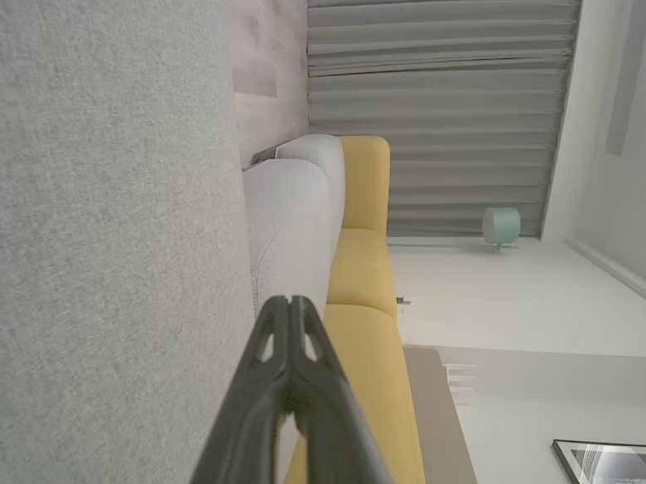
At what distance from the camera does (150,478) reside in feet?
0.65

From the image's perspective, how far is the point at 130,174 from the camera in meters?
0.19

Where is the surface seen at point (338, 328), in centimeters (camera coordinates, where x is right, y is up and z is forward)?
(5.7, -34.0, 158.9)

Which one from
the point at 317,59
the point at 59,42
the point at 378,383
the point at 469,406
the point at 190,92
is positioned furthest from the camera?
the point at 317,59

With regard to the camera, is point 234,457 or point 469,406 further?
point 469,406

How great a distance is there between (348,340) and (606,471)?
1.18 m

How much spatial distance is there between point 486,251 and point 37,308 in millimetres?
3659

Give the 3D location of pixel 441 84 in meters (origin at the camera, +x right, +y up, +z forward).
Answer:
(0.948, 1.271, 3.493)

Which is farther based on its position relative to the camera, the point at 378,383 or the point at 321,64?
the point at 321,64

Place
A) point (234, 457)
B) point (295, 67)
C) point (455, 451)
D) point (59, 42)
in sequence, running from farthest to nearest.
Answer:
point (295, 67) > point (455, 451) > point (59, 42) > point (234, 457)

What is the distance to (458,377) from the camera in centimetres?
201.2

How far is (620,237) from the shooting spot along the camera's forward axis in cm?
313.0

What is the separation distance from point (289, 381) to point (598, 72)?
4156 mm

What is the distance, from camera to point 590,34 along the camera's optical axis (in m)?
3.32

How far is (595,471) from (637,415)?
551mm

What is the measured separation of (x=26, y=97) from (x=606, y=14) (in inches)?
164.36

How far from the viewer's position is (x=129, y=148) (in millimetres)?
191

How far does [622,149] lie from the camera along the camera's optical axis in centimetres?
322.1

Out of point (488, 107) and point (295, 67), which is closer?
point (295, 67)

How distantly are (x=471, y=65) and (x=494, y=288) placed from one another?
1842 millimetres

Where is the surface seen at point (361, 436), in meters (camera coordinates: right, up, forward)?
(0.006, -0.032, 0.065)

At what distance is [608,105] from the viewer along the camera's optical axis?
3442mm

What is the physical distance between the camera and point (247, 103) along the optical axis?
171.1 cm
